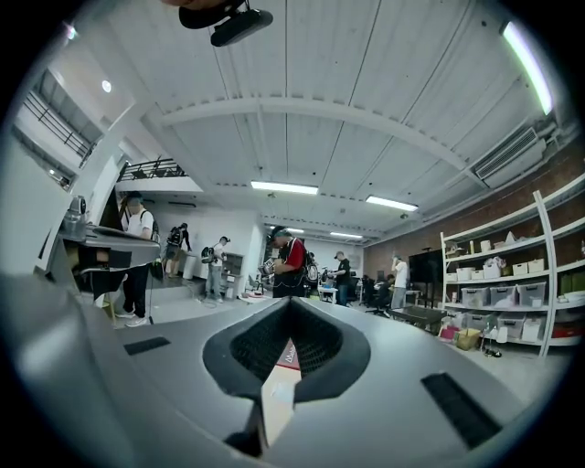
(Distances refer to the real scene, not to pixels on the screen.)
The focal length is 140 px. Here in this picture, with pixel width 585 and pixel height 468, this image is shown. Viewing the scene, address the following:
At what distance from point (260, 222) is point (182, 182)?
117.08 inches

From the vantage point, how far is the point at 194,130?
1653mm

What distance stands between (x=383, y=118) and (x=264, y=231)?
5.35 m

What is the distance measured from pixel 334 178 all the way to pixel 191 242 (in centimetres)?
464.1

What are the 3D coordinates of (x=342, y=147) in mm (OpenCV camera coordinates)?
(762, -1224, 1841)

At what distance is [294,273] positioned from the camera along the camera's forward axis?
4.385ft

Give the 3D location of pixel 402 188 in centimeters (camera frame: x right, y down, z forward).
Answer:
(236.8, -85.1, 242.2)

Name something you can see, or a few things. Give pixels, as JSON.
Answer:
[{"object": "red box", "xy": [287, 355]}, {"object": "pink board", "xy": [277, 398]}]

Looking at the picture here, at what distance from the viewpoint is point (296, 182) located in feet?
9.43

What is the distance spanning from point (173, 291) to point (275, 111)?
3.51 metres

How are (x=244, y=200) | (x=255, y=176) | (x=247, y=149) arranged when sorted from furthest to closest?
(x=244, y=200) > (x=255, y=176) > (x=247, y=149)

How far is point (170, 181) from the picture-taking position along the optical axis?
10.361ft

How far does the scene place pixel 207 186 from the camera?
10.170 feet

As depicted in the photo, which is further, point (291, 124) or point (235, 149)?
point (235, 149)

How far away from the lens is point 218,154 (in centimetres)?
223.1

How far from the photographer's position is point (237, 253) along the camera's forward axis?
4073 mm

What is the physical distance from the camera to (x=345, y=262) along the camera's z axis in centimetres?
332.9

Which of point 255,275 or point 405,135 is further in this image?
point 255,275
